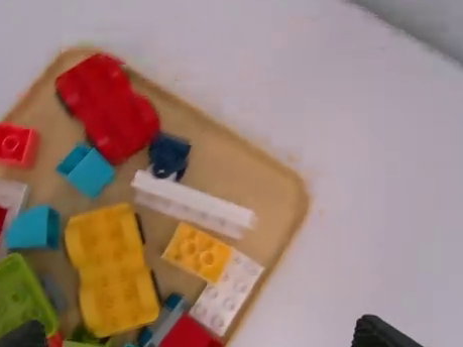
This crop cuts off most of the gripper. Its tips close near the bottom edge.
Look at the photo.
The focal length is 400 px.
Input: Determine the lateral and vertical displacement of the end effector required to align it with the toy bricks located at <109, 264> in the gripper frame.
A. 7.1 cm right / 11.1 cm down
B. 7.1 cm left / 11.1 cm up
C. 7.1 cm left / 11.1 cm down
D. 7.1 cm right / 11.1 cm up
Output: C. 7.1 cm left / 11.1 cm down
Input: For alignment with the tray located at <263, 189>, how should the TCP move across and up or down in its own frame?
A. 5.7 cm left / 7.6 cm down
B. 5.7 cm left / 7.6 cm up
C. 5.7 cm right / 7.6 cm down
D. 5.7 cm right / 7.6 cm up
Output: C. 5.7 cm right / 7.6 cm down
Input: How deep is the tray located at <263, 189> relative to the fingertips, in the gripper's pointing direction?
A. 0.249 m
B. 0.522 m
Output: A. 0.249 m
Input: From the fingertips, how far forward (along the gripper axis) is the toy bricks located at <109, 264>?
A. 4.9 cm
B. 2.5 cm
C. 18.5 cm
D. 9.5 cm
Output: C. 18.5 cm
